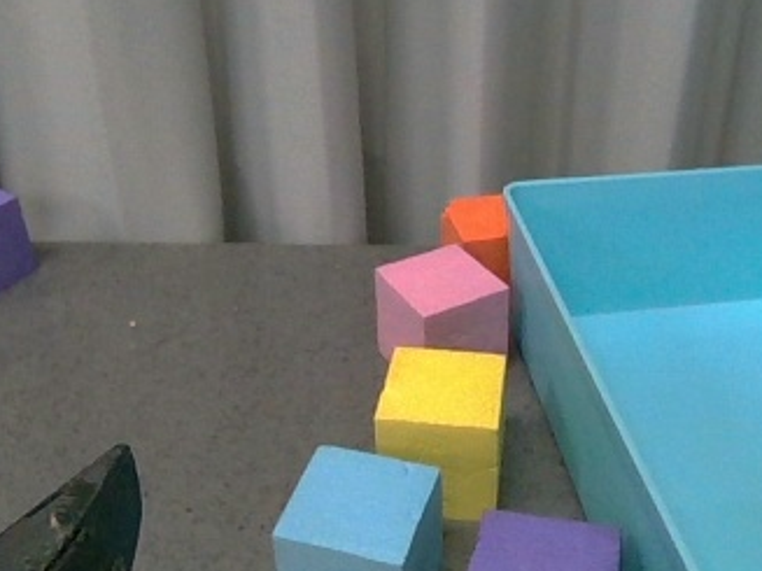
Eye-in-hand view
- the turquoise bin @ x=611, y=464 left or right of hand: Right
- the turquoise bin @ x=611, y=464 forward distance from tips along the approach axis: 22.7 cm
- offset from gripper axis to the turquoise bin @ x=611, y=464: Right by 7.1 cm / down by 20.6 cm
